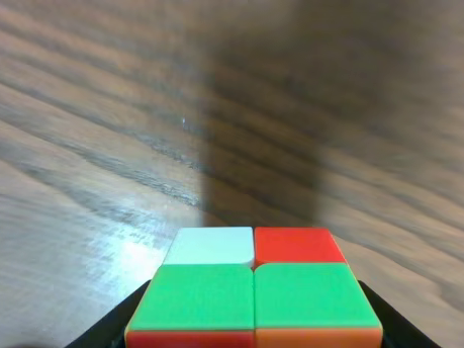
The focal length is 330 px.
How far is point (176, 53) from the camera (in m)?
0.129
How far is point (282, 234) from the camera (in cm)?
9.8
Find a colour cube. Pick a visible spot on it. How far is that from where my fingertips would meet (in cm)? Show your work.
Where the fingertips would meet: pixel (247, 299), depth ≈ 9.5 cm
Colour cube: pixel (284, 314), depth ≈ 6.6 cm
Ahead = object depth − fingertip depth = 6.6 − 9.5 = -2.9 cm
Right of the fingertips ≈ 0.8 cm
Down from the fingertips ≈ -0.7 cm
Total distance = √(ahead² + right² + down²) = √((-2.9)² + 0.8² + (-0.7)²) = 3.1 cm
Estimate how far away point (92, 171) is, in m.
0.137
